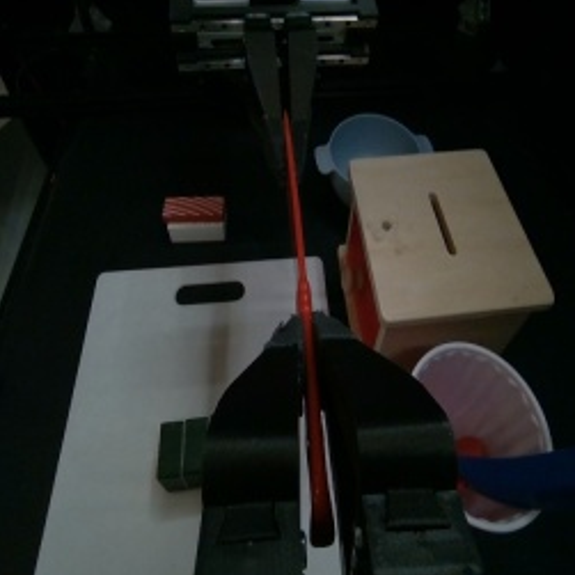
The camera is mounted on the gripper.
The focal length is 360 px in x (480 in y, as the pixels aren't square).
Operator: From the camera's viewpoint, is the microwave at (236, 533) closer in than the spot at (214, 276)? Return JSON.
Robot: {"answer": null}
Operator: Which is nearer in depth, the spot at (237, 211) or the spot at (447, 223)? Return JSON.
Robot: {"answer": "spot at (447, 223)"}
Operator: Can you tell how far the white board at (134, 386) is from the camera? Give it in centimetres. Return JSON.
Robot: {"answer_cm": 35.8}
